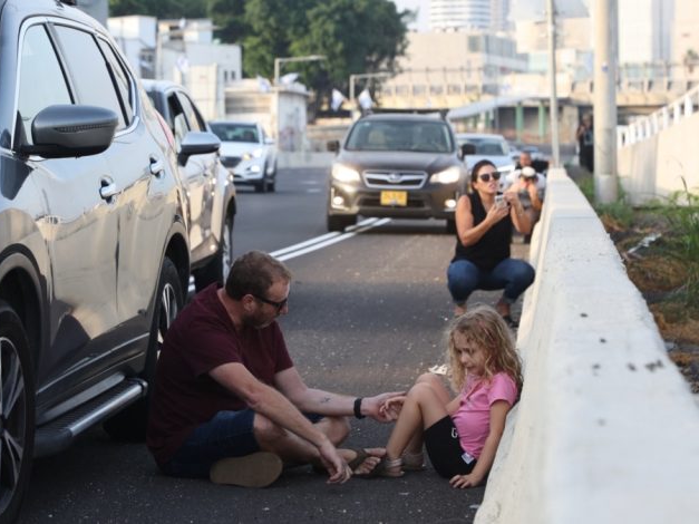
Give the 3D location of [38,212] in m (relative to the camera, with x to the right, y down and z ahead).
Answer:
(-1.02, -0.16, 5.60)

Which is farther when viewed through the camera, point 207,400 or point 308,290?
point 308,290

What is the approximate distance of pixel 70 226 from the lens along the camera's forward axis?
5976 millimetres

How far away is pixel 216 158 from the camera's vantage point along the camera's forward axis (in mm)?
12640

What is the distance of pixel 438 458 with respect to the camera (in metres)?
6.50

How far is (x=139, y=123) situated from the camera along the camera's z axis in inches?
303

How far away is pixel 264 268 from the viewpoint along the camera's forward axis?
6.45 metres

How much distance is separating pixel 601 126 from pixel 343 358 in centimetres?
1525

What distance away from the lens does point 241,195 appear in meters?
38.6

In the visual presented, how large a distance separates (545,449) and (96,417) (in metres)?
3.40

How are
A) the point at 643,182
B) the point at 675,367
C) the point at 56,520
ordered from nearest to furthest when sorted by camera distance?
the point at 675,367 < the point at 56,520 < the point at 643,182

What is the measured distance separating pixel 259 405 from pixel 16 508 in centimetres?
124

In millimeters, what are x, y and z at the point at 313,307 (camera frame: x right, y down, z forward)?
(-274, 347, 13164)

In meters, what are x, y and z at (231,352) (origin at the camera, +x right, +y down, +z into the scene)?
(-0.45, 0.34, 6.48)

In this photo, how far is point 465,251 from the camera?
39.3 ft

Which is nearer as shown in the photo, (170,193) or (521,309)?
(170,193)

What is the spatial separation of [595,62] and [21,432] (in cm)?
2091

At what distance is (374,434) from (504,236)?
447 centimetres

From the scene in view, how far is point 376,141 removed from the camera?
80.9 ft

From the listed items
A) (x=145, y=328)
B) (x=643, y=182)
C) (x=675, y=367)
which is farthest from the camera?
(x=643, y=182)

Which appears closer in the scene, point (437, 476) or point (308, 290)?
point (437, 476)

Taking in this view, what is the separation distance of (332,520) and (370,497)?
0.42m

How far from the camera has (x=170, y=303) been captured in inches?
308
